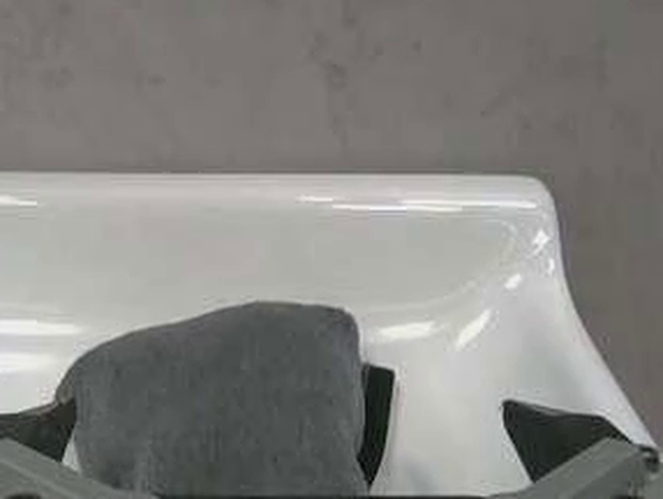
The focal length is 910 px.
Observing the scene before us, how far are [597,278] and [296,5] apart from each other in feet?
0.536

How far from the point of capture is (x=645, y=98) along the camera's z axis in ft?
1.107

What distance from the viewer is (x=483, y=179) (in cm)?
33.3

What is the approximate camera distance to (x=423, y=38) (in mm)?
318

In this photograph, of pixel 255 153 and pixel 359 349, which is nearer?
pixel 359 349

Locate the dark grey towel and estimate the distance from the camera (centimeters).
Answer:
[213,396], 24.6 centimeters

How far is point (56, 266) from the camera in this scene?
0.309 metres

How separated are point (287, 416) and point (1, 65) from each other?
163 mm

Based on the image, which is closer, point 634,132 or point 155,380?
point 155,380

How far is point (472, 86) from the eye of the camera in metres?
0.328

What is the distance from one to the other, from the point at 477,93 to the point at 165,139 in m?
0.114

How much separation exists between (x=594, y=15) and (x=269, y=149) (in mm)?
124

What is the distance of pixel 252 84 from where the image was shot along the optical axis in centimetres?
31.7

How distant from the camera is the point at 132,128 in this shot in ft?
1.047

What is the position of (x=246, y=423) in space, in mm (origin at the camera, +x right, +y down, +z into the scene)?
(-23, 46, 236)

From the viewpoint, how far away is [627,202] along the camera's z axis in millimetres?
355

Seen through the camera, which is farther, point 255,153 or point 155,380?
point 255,153

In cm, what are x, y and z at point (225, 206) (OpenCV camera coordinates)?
(-3.8, -1.5, 31.5)
